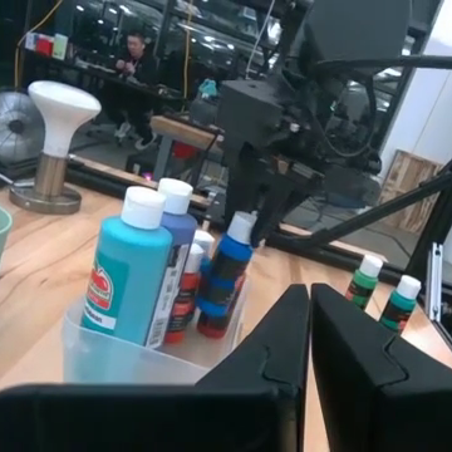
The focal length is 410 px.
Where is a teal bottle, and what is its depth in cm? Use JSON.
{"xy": [133, 246], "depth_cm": 27.4}
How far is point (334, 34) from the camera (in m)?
0.258
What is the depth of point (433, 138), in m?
4.233
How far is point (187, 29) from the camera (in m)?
3.543
